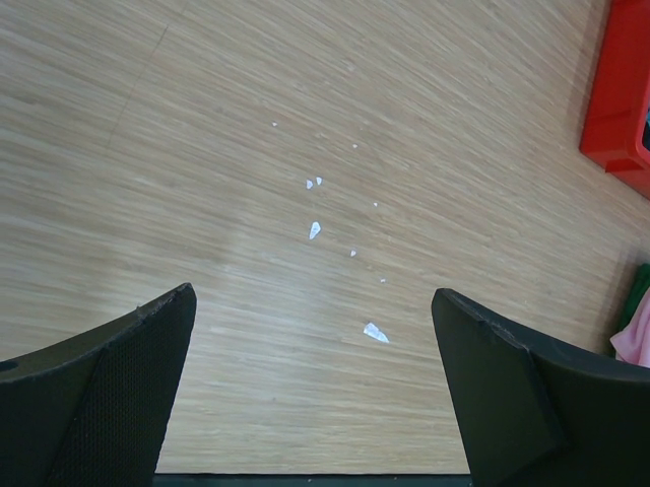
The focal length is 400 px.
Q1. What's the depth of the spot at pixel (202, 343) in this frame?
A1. Around 321 mm.

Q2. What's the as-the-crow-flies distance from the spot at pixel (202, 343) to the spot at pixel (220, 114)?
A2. Around 185 mm.

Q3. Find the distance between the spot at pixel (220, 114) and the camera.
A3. Around 318 mm.

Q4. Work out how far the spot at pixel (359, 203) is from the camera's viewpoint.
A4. Around 384 mm.

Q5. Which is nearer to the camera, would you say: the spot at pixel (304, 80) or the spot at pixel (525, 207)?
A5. The spot at pixel (304, 80).

